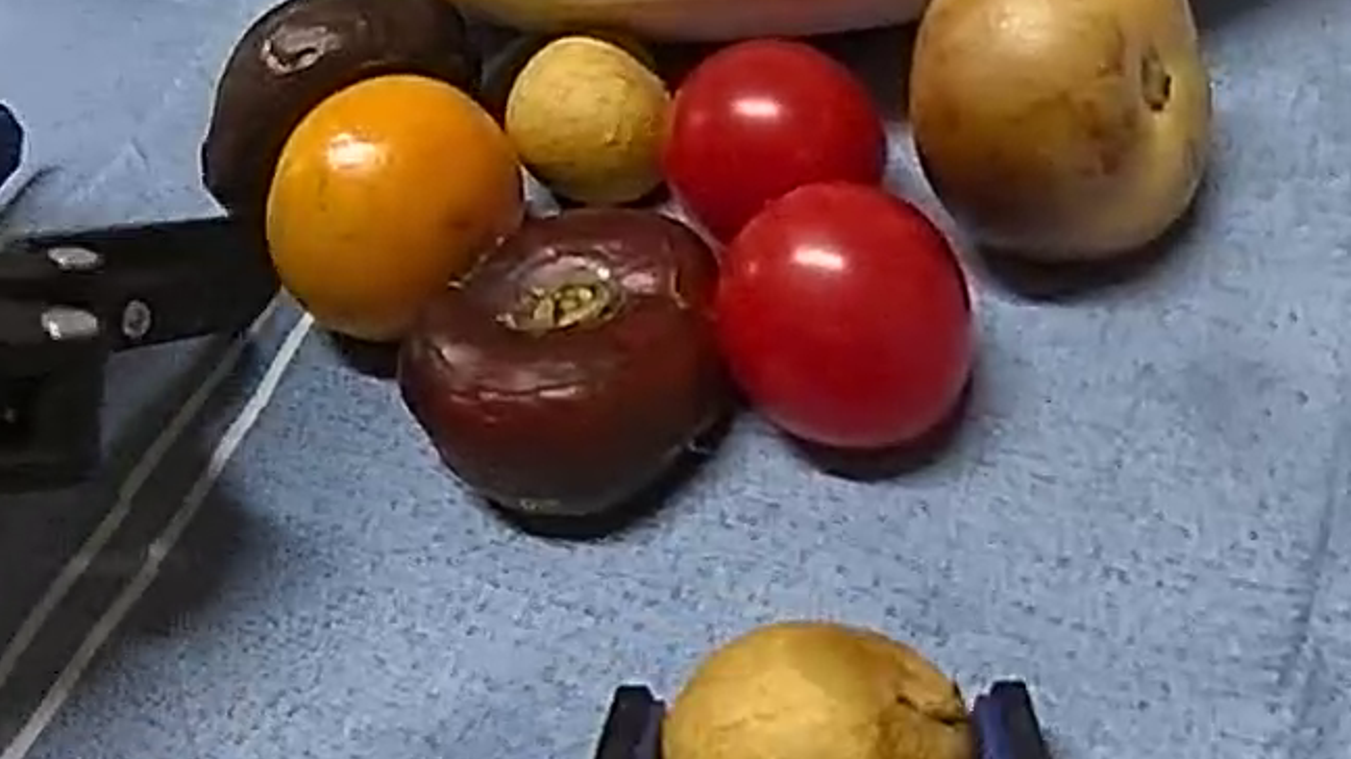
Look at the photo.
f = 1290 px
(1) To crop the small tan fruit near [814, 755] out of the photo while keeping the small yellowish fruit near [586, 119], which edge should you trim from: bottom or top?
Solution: bottom
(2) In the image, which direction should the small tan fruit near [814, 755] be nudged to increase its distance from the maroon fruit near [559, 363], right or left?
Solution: right
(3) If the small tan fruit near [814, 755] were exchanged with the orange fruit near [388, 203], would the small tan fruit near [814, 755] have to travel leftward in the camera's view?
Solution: yes
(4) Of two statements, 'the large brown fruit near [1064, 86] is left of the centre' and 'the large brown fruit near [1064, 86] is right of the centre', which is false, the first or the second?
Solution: the first
